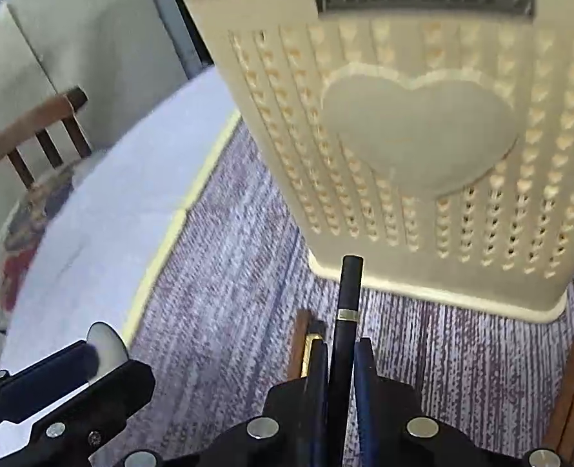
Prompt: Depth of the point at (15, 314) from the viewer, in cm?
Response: About 27.0 centimeters.

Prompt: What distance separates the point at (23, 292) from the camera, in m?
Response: 0.285 meters from the camera.

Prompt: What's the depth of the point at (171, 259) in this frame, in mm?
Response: The camera is 249 millimeters from the point at (171, 259).

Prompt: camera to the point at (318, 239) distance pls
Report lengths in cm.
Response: Approximately 18.4 centimeters.

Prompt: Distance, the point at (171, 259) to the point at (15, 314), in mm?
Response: It comes to 163 millimeters.

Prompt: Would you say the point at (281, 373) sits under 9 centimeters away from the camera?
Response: Nope.

